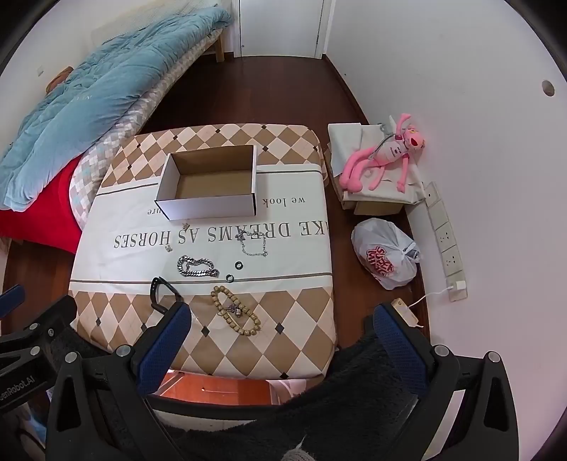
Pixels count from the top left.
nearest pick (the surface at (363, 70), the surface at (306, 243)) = The surface at (306, 243)
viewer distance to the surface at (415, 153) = 28.5 in
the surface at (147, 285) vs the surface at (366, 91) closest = The surface at (147, 285)
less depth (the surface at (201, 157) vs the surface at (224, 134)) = The surface at (201, 157)
